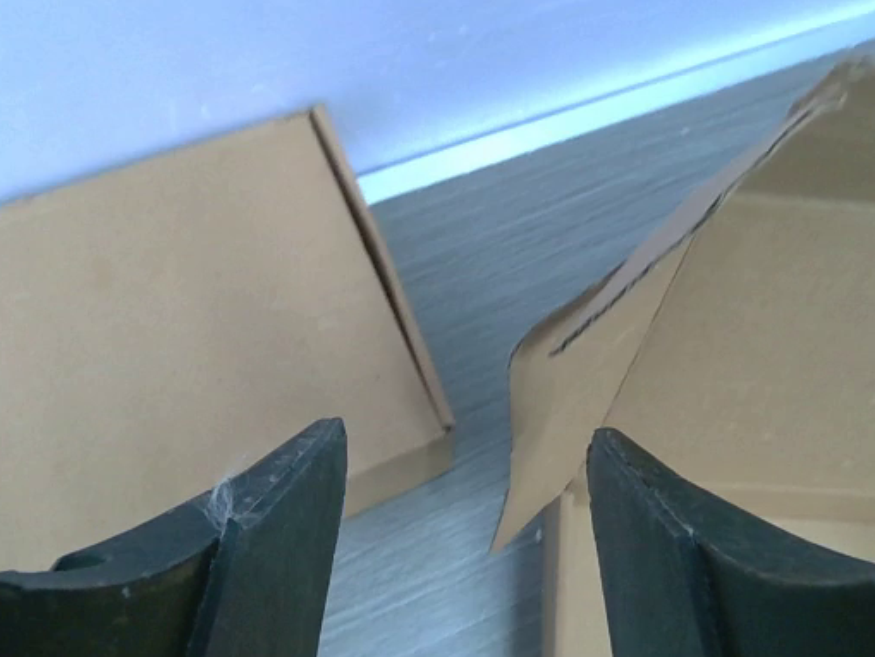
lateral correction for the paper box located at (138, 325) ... left
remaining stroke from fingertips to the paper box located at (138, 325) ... 5 inches
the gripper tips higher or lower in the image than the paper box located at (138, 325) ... lower
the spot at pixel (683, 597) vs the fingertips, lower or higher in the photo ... lower
